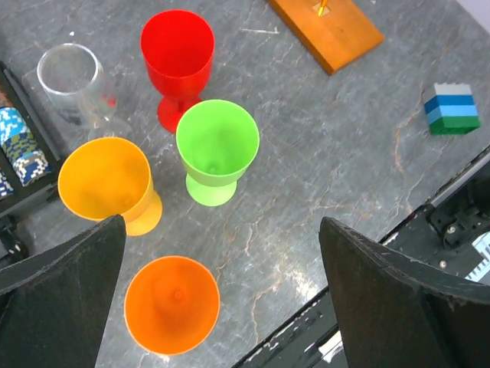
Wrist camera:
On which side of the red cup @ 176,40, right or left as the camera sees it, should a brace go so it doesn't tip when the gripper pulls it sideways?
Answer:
Right
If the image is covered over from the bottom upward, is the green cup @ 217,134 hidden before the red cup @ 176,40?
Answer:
Yes
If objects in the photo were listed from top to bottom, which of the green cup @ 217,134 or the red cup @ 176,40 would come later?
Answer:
The green cup
